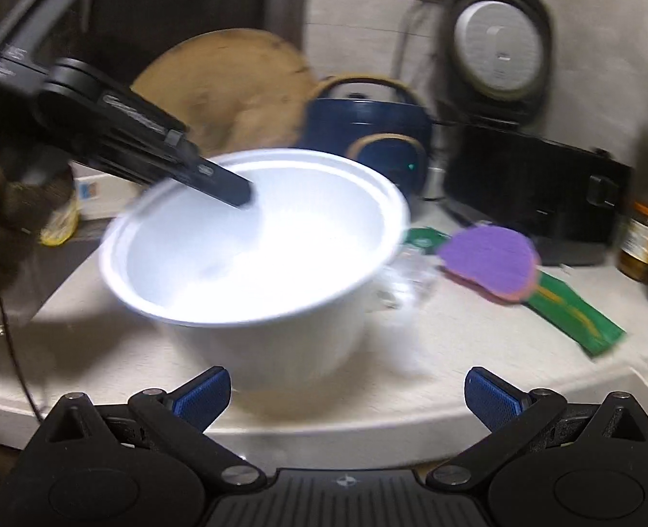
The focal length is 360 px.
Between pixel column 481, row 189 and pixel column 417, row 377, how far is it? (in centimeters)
Close to 35.4 centimeters.

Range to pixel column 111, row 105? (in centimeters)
Approximately 13.7 centimeters.

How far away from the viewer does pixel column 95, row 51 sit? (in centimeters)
Close to 62.0 centimeters.

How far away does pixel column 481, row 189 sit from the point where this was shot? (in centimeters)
Approximately 49.2 centimeters.

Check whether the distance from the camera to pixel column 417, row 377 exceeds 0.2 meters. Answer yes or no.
yes

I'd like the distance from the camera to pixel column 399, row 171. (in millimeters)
Looks like 488 millimeters.

